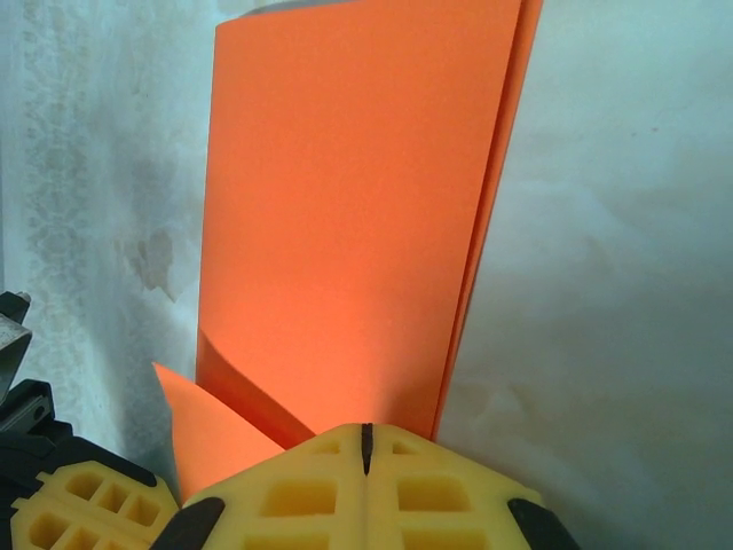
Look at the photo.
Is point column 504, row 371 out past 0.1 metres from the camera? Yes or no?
no

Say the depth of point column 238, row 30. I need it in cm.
13 centimetres

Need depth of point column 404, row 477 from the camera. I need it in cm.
7 centimetres

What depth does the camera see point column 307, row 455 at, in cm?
8 centimetres

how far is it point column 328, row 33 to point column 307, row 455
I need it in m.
0.09 metres

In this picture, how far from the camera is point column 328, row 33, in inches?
4 inches

